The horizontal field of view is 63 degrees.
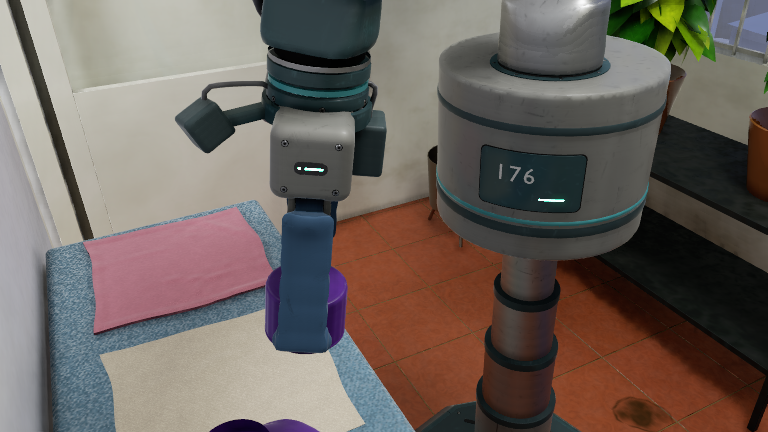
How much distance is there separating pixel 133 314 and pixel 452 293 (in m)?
1.529

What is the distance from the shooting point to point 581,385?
6.289 ft

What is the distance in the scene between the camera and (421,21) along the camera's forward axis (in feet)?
8.416

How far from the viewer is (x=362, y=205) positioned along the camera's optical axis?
284.4cm

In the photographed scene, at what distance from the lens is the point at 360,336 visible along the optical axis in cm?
214.2

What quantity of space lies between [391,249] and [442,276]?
0.283 meters

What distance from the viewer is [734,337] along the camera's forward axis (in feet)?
5.782

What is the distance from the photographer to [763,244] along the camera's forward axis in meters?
2.255

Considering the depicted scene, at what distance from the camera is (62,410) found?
2.608 feet

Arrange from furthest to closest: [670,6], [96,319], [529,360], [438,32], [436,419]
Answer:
[438,32]
[670,6]
[436,419]
[529,360]
[96,319]

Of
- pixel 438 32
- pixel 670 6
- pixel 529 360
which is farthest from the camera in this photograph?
pixel 438 32

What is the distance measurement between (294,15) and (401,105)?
2.382m

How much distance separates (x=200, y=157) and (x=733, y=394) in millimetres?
1912

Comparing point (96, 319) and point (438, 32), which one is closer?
point (96, 319)

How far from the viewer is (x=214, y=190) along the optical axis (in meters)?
2.344

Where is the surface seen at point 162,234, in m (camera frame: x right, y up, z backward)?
(-0.411, -0.034, -1.155)

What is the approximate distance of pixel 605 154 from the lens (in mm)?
850

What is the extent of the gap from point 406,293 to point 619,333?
0.758 m

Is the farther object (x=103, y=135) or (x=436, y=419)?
(x=103, y=135)

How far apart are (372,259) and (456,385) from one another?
75.7 cm

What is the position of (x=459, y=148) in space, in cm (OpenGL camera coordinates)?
(11.2, 10.0, -92.7)

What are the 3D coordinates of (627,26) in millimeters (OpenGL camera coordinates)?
(732, 569, -1871)
